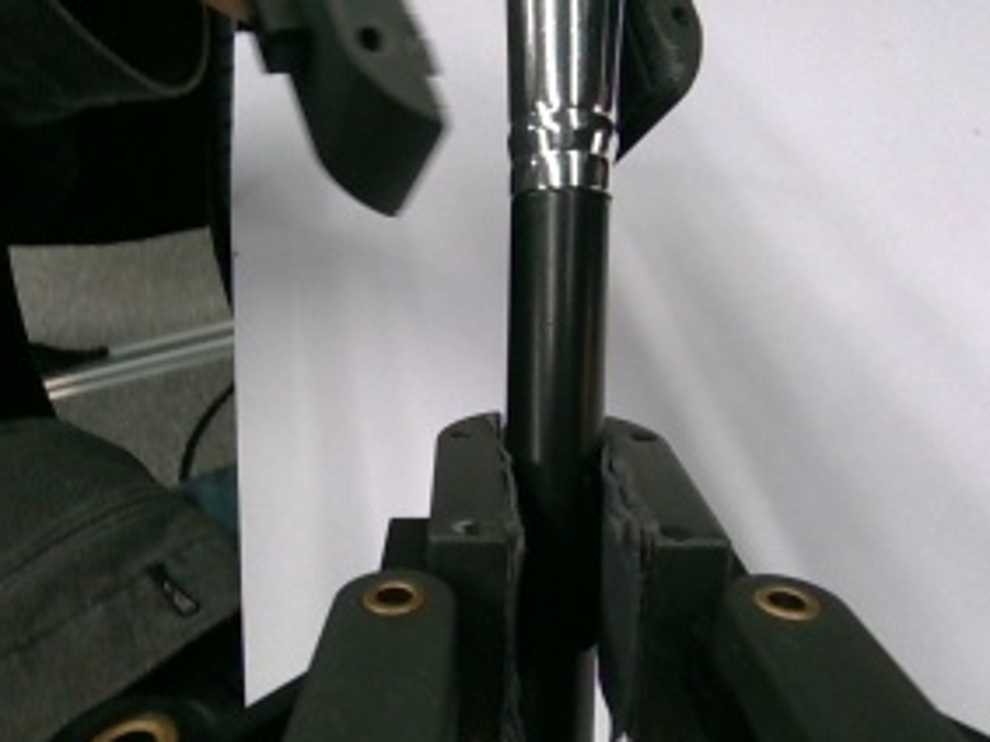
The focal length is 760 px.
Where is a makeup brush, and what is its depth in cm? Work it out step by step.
Position in the image: (554, 316)
Edges: (509, 405), (603, 406)
Span in pixels = sqrt((603 - 509)^2 + (406 - 405)^2) = 94 px
Real span: about 1.1 cm
Distance from the camera = focal length * real span / span in pixels = 760 * 1.1 / 94 = 8.9 cm
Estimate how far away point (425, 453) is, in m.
0.232
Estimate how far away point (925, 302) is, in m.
0.238
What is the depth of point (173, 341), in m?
1.339
